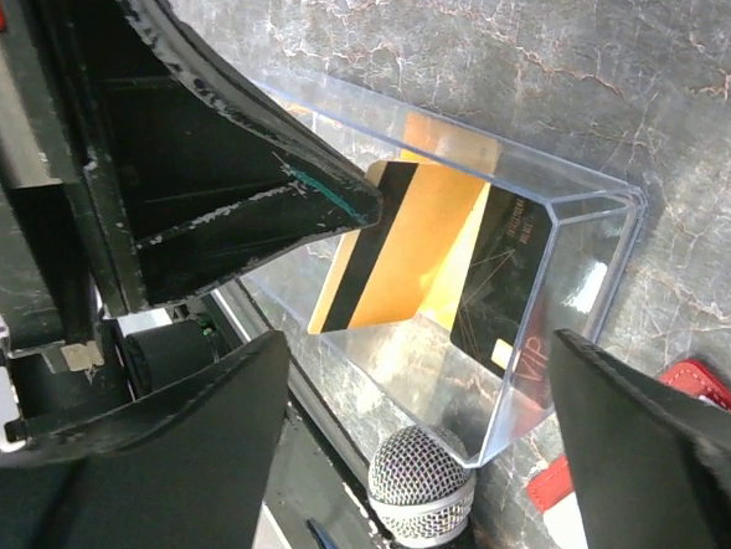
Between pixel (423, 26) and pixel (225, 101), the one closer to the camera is pixel (225, 101).
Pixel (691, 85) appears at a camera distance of 0.156 m.
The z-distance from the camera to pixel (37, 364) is 0.356 m.
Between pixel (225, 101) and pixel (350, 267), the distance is 0.096 m.
